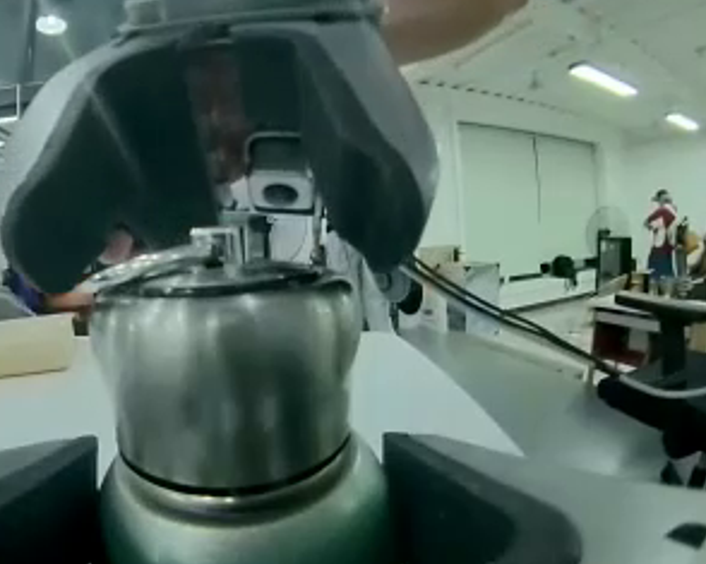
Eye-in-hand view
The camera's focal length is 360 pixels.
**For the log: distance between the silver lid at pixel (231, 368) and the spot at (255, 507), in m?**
Approx. 0.03 metres

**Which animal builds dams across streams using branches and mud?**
The beaver

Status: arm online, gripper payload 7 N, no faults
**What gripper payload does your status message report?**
7 N

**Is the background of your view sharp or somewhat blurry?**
Somewhat blurry

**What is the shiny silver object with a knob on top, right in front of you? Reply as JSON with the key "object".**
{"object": "metal pot with a lid"}

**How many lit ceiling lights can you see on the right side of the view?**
Two

